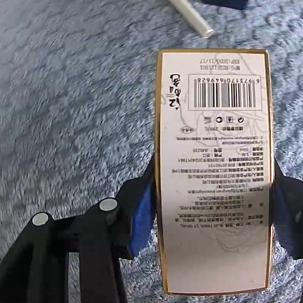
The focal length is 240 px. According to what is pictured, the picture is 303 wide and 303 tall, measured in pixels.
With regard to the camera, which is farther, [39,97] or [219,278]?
[39,97]

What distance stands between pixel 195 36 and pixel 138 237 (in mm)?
184

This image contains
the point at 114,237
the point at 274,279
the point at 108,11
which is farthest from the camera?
the point at 108,11

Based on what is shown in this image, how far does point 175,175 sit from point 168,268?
0.147ft

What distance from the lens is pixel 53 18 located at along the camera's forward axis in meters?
0.222

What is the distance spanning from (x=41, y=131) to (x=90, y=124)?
0.052 meters

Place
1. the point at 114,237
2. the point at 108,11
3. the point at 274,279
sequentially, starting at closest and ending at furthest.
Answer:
the point at 114,237 < the point at 274,279 < the point at 108,11

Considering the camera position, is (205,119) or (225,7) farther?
(225,7)

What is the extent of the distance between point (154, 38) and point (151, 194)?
159 mm

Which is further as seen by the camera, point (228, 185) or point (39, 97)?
point (39, 97)

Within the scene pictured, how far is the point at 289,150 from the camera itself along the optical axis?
0.176 m

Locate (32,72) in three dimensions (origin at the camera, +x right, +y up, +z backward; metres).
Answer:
(-0.127, 0.072, -0.216)

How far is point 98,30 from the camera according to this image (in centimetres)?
21.1

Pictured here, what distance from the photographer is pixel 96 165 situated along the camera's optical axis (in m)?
0.196

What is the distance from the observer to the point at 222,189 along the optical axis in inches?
3.80

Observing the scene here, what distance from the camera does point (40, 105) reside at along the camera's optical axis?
8.26 inches

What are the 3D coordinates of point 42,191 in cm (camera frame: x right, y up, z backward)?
(-10.0, -3.9, -19.9)

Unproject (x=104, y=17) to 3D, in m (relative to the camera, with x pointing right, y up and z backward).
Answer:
(-0.054, 0.130, -0.213)

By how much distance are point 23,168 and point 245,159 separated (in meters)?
0.197

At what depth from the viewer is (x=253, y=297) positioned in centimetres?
16.3

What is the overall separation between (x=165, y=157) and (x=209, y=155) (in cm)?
1.8

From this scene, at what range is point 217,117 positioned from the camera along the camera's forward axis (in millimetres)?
95

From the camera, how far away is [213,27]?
0.646 ft
